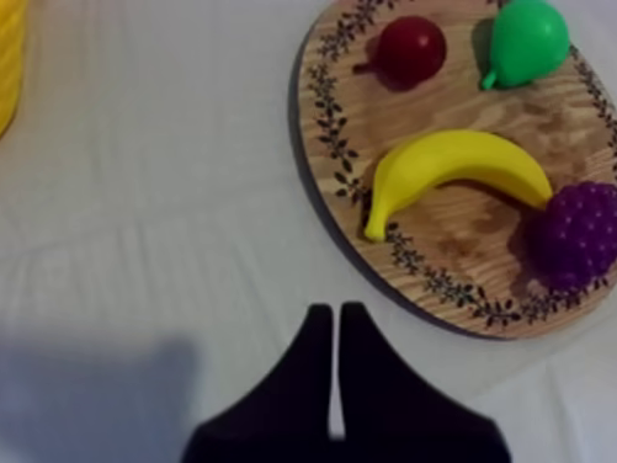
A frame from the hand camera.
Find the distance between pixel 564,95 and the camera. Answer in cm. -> 39.2cm.
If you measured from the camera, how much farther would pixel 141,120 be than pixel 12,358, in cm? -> 5.8cm.
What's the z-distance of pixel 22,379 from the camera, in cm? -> 23.8cm.
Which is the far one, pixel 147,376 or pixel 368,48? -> Pixel 368,48.
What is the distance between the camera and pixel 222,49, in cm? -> 32.4cm.
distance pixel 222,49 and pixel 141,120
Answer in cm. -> 8.0cm.
